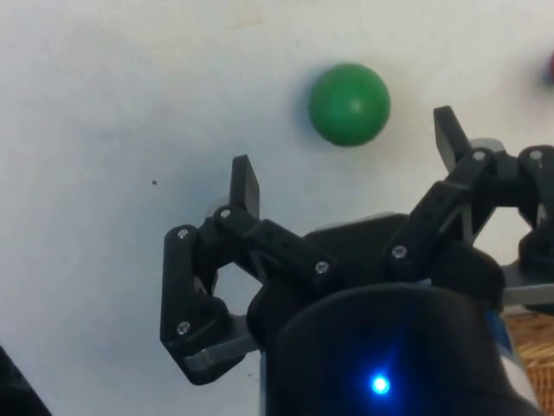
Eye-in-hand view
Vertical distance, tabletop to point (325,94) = 0.031 m
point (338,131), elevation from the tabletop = 0.039 m
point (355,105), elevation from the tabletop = 0.040 m
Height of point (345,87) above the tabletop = 0.034 m
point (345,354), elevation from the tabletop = 0.217 m
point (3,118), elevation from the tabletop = 0.000 m
